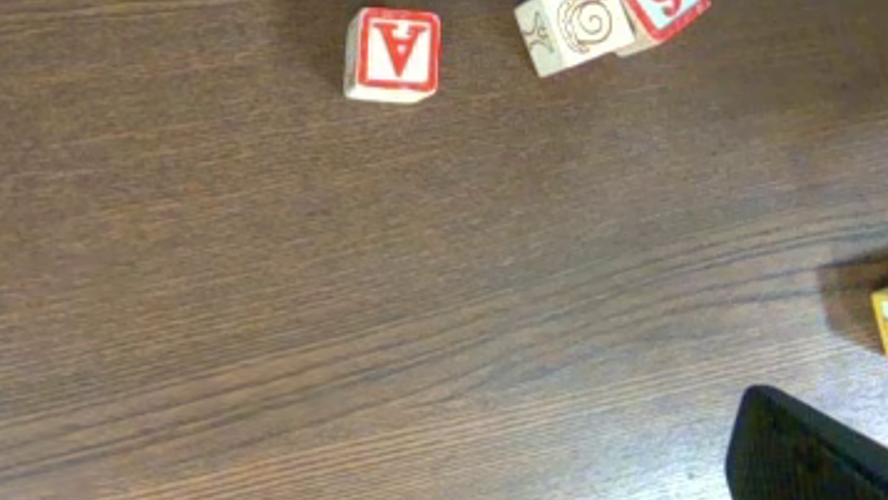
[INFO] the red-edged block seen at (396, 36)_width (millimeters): 34
